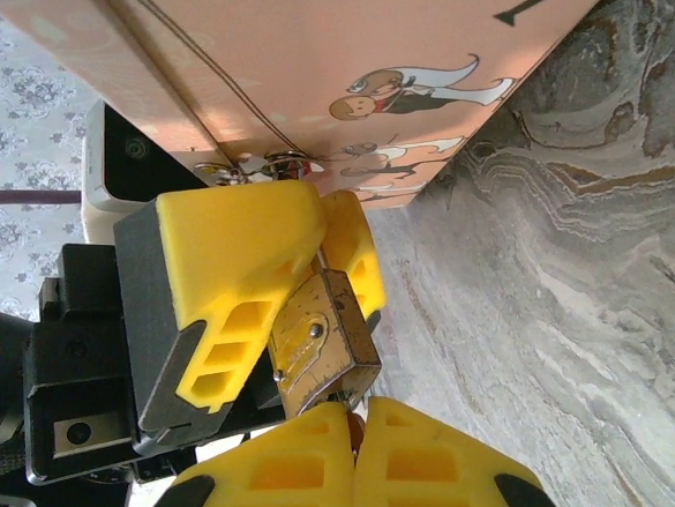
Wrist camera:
### Looking at this photo, what's the depth of the padlock at (x=324, y=349)? Give it in inches.
3.8in

### Can you tell if the surface at (x=182, y=146) is closer to the camera than the surface at (x=214, y=82)?
No

### Is the surface at (x=623, y=94) farther from the camera than the surface at (x=574, y=371)?
No

### Does the surface at (x=335, y=72) appear closer to the camera than the surface at (x=76, y=393) in this picture?
Yes

### What depth does the camera see the surface at (x=546, y=433) at? Give it in inches.
5.5in

### How much is the distance from the padlock at (x=324, y=349) to the surface at (x=214, y=82)? Give it in inches.
2.2in

